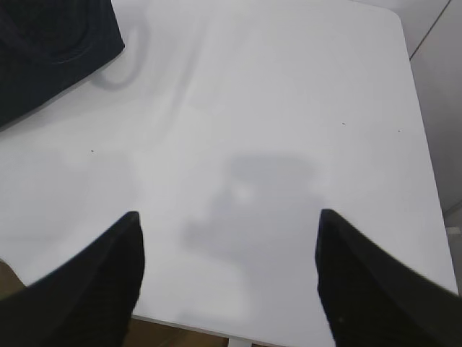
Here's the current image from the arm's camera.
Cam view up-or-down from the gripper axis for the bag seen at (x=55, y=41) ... up
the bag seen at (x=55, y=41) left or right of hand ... left
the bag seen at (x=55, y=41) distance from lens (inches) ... 13.5
